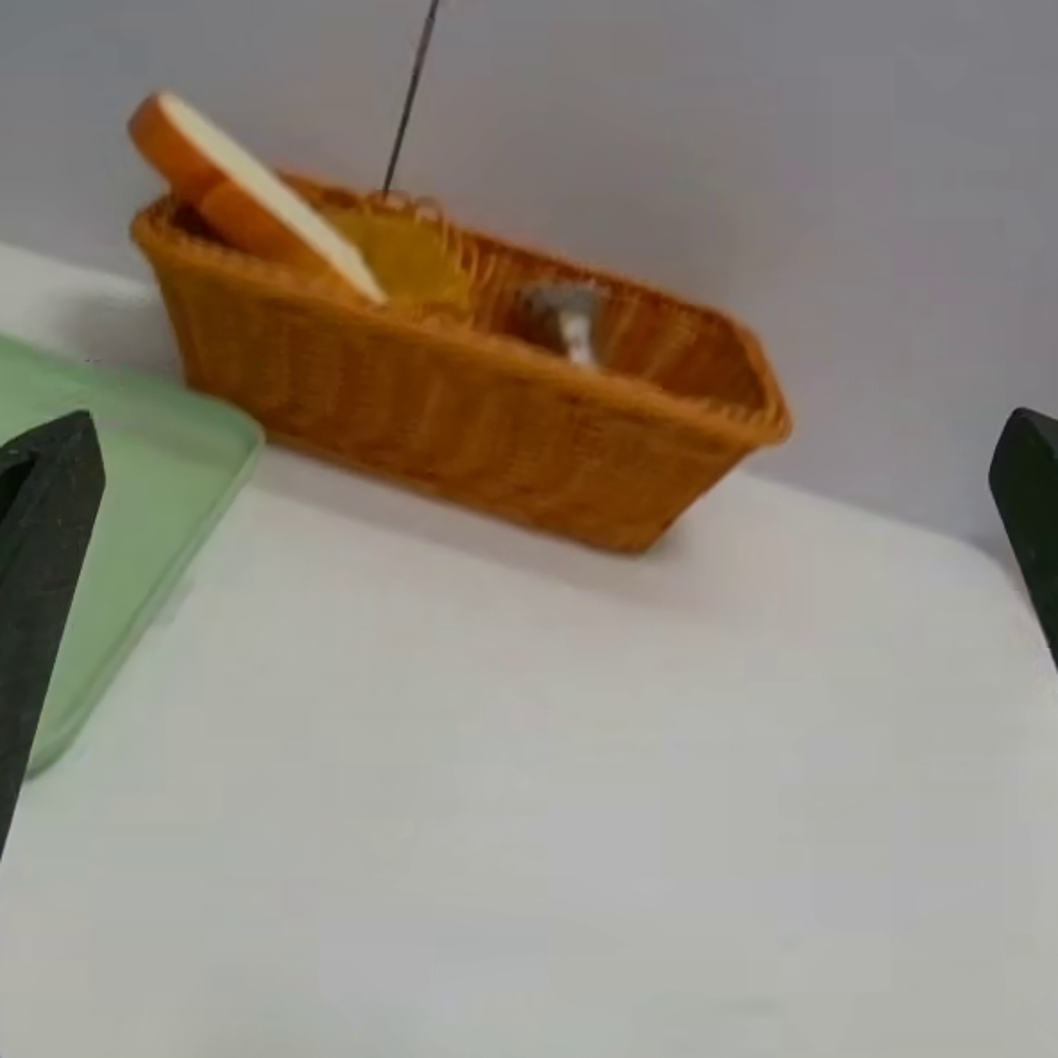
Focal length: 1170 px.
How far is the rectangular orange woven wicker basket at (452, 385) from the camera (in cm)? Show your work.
Real span ≈ 26.0 cm
Edges: (140, 250), (741, 462)
Span in the image = √((741 - 140)² + (462 - 250)²) = 637 px
Depth = focal length × real span / span in the image = 1170 × 26.0 / 637 = 47.8 cm
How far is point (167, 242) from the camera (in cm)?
46.7
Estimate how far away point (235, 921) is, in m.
0.29
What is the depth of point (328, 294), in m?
0.46
